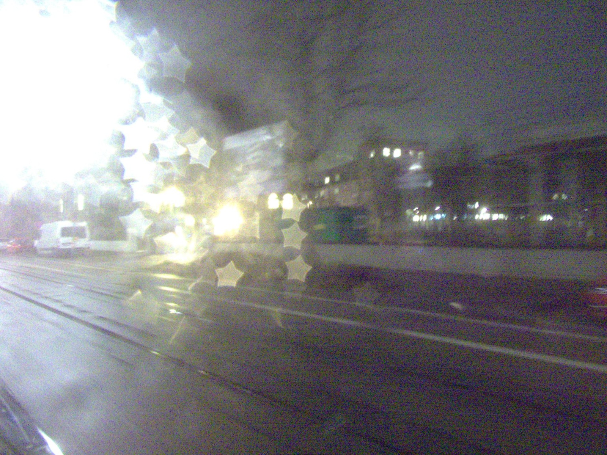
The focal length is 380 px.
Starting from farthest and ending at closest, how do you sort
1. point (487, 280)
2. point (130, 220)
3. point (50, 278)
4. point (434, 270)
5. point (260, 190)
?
point (130, 220) > point (260, 190) > point (50, 278) > point (434, 270) > point (487, 280)

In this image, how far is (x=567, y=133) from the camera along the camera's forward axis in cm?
1545

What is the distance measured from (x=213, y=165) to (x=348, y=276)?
2733 centimetres

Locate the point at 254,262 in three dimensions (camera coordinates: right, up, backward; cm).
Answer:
(-167, -117, -1301)

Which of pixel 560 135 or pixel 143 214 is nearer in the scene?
pixel 560 135

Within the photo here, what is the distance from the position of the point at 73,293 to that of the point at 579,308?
11.9m

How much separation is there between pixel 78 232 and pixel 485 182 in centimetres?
2567

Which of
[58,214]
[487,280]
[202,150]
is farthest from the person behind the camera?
[58,214]

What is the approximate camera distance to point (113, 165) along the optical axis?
72501 millimetres

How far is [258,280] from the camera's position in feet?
39.1

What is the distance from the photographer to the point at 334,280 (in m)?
10.4

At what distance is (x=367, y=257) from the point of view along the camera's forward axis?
1482cm

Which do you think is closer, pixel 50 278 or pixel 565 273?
pixel 565 273

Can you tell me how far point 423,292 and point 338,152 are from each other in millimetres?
4610

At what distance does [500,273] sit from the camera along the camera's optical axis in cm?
1154

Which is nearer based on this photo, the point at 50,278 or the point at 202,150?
the point at 50,278

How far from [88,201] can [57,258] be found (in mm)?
29245

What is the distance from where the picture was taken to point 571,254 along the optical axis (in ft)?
33.8

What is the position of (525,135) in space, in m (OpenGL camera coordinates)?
(9.86, 3.95, -16.55)

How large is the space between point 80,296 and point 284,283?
5.26 meters

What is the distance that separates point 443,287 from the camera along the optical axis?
9690 mm

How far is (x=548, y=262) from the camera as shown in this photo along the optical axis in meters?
10.6

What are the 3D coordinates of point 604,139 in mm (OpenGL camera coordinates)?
(11414, 3236, -14036)
